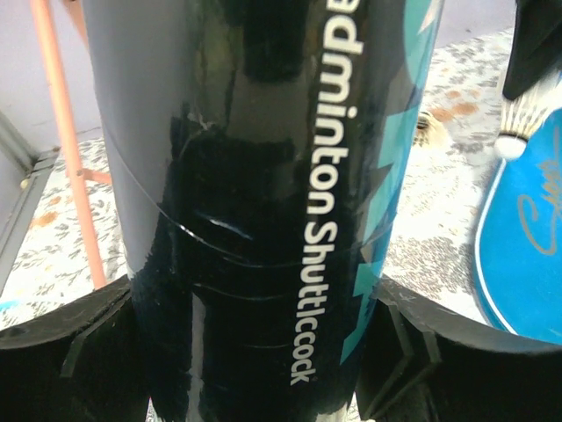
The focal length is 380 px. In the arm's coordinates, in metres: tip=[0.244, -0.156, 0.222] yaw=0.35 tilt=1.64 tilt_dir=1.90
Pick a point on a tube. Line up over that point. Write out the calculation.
Tube: at (259, 91)
Going straight down, the gripper lands at: (313, 413)
Gap right in the picture ≈ 0.020 m (measured parallel to the ground, though from here the point appears left of the landing spot)
Gap up in the picture ≈ -0.037 m (measured parallel to the ground, though from here the point appears above the landing spot)
Picture right, in the arm's axes = (cos(yaw), sin(yaw)) = (cos(0.35), sin(0.35)) = (0.939, 0.343)
Picture up, in the arm's axes = (-sin(yaw), cos(yaw)) = (-0.343, 0.939)
Move = gap right × picture right + gap up × picture up = 0.020 × (0.939, 0.343) + (-0.037) × (-0.343, 0.939) = (0.031, -0.028) m
New position = tip + move = (0.244, -0.156) + (0.031, -0.028) = (0.275, -0.184) m
Distance to move = √(0.031² + (-0.028)²) = 0.042 m
Lined up already (within 0.02 m)? 0.042 ≥ 0.02, so no
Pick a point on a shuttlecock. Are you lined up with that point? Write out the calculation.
Shuttlecock: at (525, 112)
Going straight down, the gripper lands at: (313, 413)
Gap right in the picture ≈ 0.226 m
Gap up in the picture ≈ 0.217 m
Picture right, in the arm's axes = (cos(yaw), sin(yaw)) = (cos(0.35), sin(0.35)) = (0.939, 0.343)
Picture up, in the arm's axes = (-sin(yaw), cos(yaw)) = (-0.343, 0.939)
Move = gap right × picture right + gap up × picture up = 0.226 × (0.939, 0.343) + 0.217 × (-0.343, 0.939) = (0.138, 0.281) m
New position = tip + move = (0.244, -0.156) + (0.138, 0.281) = (0.382, 0.125) m
Distance to move = √(0.138² + 0.281²) = 0.313 m
Lined up (within 0.02 m)? 0.313 ≥ 0.02, so no
